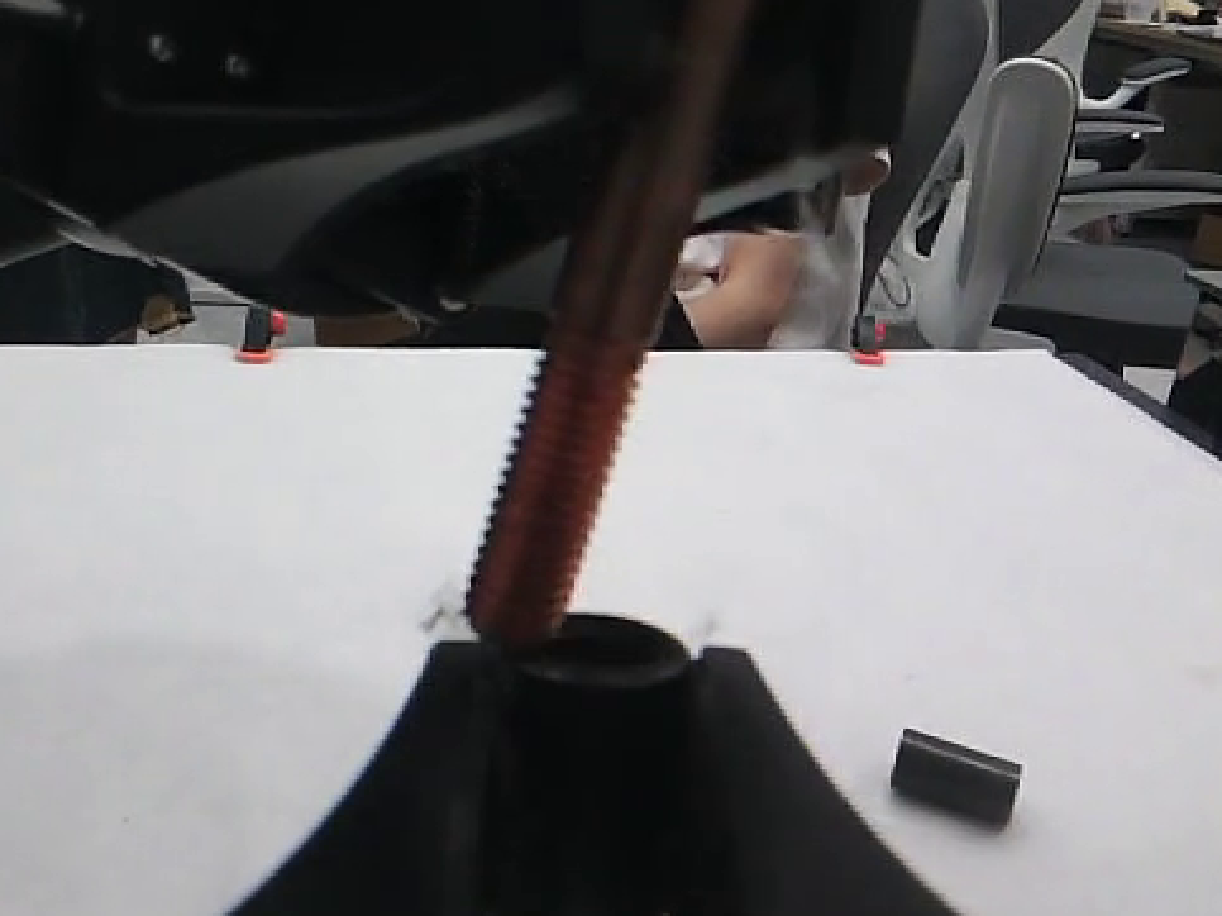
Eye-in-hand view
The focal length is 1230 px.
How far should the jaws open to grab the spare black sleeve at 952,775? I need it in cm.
2.0 cm
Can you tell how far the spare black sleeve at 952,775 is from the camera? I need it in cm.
34.8 cm
